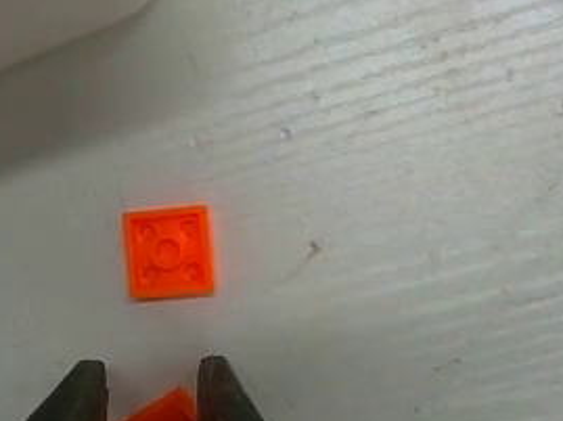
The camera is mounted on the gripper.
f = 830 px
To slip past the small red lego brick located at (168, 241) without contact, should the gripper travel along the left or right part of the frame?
Right

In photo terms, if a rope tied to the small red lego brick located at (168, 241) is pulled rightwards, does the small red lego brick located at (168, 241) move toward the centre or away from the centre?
Toward the centre

